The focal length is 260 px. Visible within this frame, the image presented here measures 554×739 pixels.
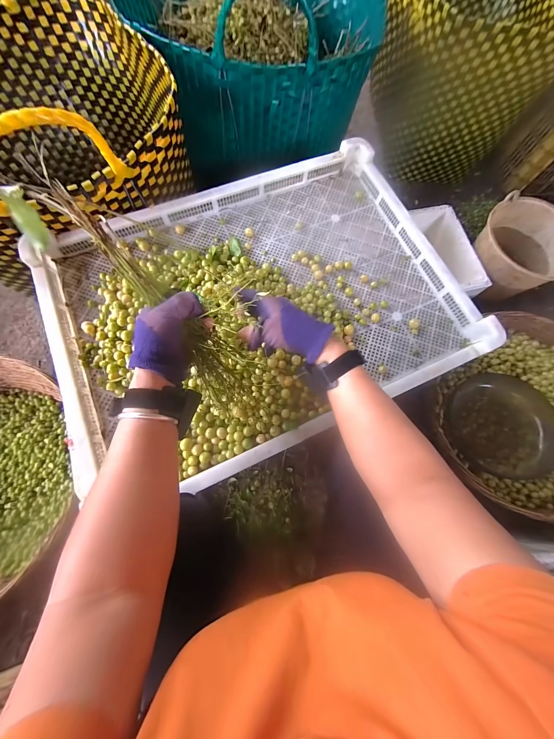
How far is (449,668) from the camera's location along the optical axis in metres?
0.165

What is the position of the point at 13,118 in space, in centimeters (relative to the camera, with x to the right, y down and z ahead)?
(-34.8, -33.2, 34.9)

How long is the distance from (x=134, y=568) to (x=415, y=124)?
55.85 inches

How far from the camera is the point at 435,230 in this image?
3.027ft

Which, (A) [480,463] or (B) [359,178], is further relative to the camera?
(B) [359,178]

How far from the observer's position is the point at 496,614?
176 mm

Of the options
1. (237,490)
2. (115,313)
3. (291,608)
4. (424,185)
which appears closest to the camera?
(291,608)

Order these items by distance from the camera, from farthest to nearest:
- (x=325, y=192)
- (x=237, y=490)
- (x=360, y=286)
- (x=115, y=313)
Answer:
(x=237, y=490), (x=325, y=192), (x=360, y=286), (x=115, y=313)

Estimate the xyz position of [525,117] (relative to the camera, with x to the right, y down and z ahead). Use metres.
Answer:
(0.971, -0.984, 1.031)

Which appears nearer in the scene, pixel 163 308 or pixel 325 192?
pixel 163 308

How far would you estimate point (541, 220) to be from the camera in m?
0.914

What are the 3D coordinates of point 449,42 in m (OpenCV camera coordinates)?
(0.495, -0.937, 0.759)

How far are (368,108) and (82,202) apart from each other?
145.0 cm

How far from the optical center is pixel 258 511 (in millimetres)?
728

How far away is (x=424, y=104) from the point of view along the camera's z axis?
0.897 m

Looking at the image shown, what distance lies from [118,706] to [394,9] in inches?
64.23

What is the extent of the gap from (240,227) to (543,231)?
1108 mm

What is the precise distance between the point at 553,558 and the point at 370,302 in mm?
663

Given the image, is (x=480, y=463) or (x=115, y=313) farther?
(x=480, y=463)

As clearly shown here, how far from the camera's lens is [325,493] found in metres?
0.745

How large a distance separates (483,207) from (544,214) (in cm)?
19.4

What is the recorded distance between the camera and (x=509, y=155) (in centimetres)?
111.9

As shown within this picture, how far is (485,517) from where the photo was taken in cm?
24.4
